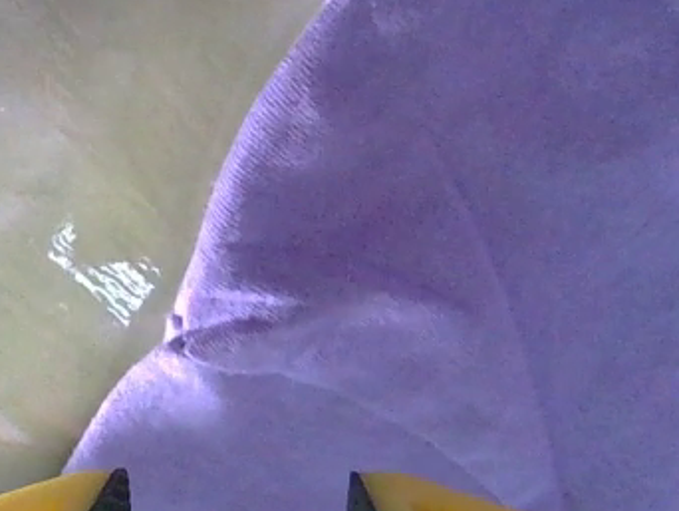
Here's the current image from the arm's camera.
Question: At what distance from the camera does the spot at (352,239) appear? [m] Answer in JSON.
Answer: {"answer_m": 0.124}

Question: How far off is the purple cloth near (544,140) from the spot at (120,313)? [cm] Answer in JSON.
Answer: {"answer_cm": 7.2}

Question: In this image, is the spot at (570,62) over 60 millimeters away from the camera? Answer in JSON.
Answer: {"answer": true}

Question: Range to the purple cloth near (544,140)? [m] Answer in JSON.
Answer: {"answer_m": 0.122}

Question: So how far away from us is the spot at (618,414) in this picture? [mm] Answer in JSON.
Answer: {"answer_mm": 146}

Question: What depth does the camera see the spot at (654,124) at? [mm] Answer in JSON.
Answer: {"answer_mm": 123}

